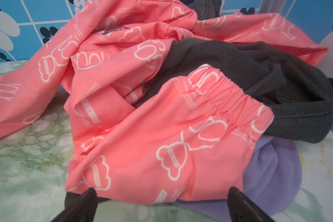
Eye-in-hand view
In the wrist camera image, pointing straight at the pink jacket at <166, 136> requires the gripper to move up.
Along the tool axis, the purple cloth at <271, 178> sits beyond the tool tip by 30 millimetres.
The along-axis distance from the fingertips to the pink jacket at <166, 136> works out to 38 millimetres.
With respect to the gripper tips, the lateral displacement of the pink jacket at <166, 136> is 7 millimetres right.
Taken left-right from the claw, the purple cloth at <271, 178> is located 110 millimetres right.
